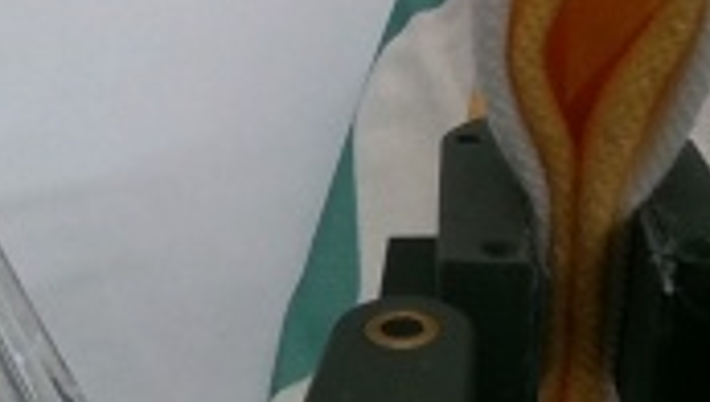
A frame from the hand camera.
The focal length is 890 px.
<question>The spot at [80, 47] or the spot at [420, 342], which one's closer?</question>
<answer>spot at [420, 342]</answer>
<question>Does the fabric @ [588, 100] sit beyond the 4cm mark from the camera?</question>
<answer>Yes</answer>
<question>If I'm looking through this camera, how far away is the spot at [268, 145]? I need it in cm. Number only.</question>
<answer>25.5</answer>
